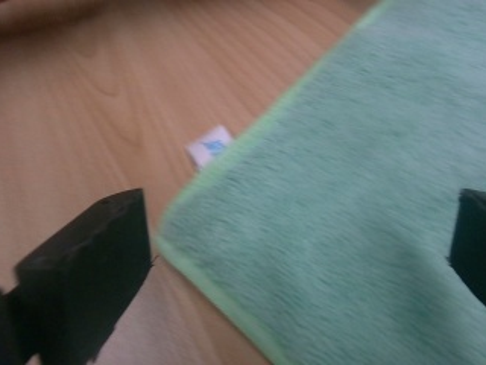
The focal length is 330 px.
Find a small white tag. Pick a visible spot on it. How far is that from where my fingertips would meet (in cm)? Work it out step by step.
Where the fingertips would meet: pixel (295, 201), depth: about 11.2 cm
Small white tag: pixel (208, 146), depth: about 15.5 cm
Ahead = object depth - fingertip depth = 15.5 - 11.2 = 4.3 cm
Right of the fingertips: about -3.7 cm
Down from the fingertips: about -2.3 cm
Total distance = sqrt(ahead^2 + right^2 + down^2) = sqrt(4.3^2 + (-3.7)^2 + (-2.3)^2) = 6.1 cm
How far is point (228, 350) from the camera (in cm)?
11.5
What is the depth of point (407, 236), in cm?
12.5
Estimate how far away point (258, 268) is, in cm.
12.7
